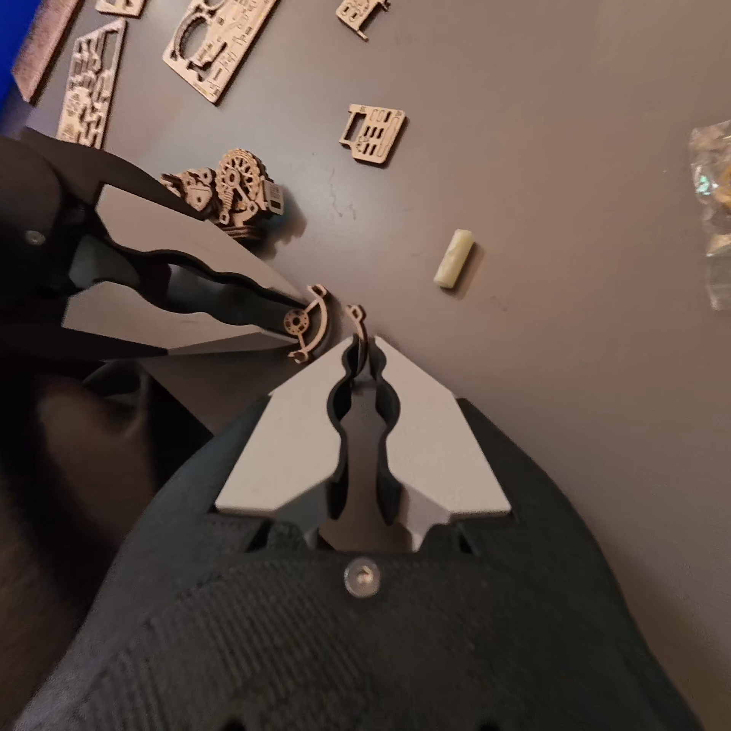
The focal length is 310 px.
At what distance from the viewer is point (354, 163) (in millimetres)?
175

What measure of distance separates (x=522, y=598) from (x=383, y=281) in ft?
0.462

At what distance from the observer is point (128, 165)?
0.458 ft

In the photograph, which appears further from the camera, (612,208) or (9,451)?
(9,451)

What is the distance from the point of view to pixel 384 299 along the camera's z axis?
6.33 inches

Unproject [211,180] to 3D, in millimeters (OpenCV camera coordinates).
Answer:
(-96, -115, 191)

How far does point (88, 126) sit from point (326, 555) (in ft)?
1.500

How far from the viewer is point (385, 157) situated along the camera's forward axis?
6.45 inches

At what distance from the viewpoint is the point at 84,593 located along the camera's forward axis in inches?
6.26

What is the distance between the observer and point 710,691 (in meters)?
0.100

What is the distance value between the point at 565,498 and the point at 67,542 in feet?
0.802

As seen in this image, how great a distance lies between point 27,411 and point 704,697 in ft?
1.265

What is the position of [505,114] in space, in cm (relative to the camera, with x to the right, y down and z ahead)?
(6.5, -11.7, 14.3)

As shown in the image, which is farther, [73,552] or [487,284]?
[73,552]

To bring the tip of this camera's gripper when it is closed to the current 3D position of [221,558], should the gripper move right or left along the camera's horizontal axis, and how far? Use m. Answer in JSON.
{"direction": "left", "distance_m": 0.026}

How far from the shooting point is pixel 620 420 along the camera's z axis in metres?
0.116

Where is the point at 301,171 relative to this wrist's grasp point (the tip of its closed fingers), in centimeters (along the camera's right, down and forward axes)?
(-4.0, -10.6, 3.8)

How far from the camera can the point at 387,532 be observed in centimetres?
15.0

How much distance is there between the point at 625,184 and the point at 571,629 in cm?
15.3

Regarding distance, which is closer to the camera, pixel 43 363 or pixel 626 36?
pixel 626 36

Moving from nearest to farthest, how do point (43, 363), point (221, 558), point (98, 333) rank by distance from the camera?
point (221, 558) < point (98, 333) < point (43, 363)

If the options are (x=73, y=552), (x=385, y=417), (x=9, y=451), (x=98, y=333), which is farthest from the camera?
(x=9, y=451)

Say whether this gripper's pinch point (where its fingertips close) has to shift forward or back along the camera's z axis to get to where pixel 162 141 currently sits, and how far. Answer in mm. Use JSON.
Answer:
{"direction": "forward", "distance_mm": 102}

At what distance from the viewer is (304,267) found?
18.4 centimetres

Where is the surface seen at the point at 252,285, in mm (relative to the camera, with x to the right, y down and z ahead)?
(-59, -42, 161)

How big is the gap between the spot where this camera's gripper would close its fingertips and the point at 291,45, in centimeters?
21.0

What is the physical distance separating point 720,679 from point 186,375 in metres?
0.288
